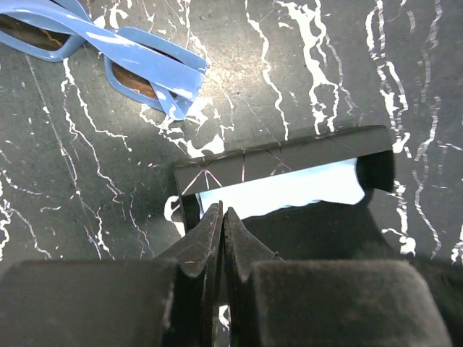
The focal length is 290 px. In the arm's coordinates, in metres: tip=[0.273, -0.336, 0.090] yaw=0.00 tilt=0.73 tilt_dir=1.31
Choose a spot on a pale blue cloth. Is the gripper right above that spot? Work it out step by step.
Pale blue cloth: at (289, 191)
Going straight down, the gripper lands at: (211, 195)
Error right in the picture ≈ 0.065 m
Error up in the picture ≈ -0.006 m
Picture right, in the arm's axes = (cos(yaw), sin(yaw)) = (cos(0.00), sin(0.00)) = (1.000, 0.000)
Picture up, in the arm's axes = (-sin(yaw), cos(yaw)) = (0.000, 1.000)
Move = error right · picture right + error up · picture up = 0.065 · (1.000, 0.000) + (-0.006) · (0.000, 1.000) = (0.065, -0.006) m
Target = tip + move = (0.273, -0.336) + (0.065, -0.006) = (0.338, -0.342) m
Length of the move = √(0.065² + (-0.006)²) = 0.065 m
Lined up (within 0.02 m)? 0.065 ≥ 0.02, so no
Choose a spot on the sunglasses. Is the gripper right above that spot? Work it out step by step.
Sunglasses: at (108, 50)
Going straight down, the gripper lands at: (211, 195)
Error right in the picture ≈ -0.059 m
Error up in the picture ≈ 0.087 m
Picture right, in the arm's axes = (cos(yaw), sin(yaw)) = (cos(0.00), sin(0.00)) = (1.000, 0.000)
Picture up, in the arm's axes = (-sin(yaw), cos(yaw)) = (0.000, 1.000)
Move = error right · picture right + error up · picture up = -0.059 · (1.000, 0.000) + 0.087 · (0.000, 1.000) = (-0.059, 0.087) m
Target = tip + move = (0.273, -0.336) + (-0.059, 0.087) = (0.214, -0.249) m
Length of the move = √((-0.059)² + 0.087²) = 0.105 m
Lined up (within 0.02 m)? 0.105 ≥ 0.02, so no
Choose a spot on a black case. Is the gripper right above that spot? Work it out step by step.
Black case: at (289, 155)
Going straight down, the gripper lands at: (211, 195)
Error right in the picture ≈ 0.055 m
Error up in the picture ≈ 0.025 m
Picture right, in the arm's axes = (cos(yaw), sin(yaw)) = (cos(0.00), sin(0.00)) = (1.000, 0.000)
Picture up, in the arm's axes = (-sin(yaw), cos(yaw)) = (0.000, 1.000)
Move = error right · picture right + error up · picture up = 0.055 · (1.000, 0.000) + 0.025 · (0.000, 1.000) = (0.055, 0.025) m
Target = tip + move = (0.273, -0.336) + (0.055, 0.025) = (0.328, -0.311) m
Length of the move = √(0.055² + 0.025²) = 0.060 m
Lined up (within 0.02 m)? 0.060 ≥ 0.02, so no
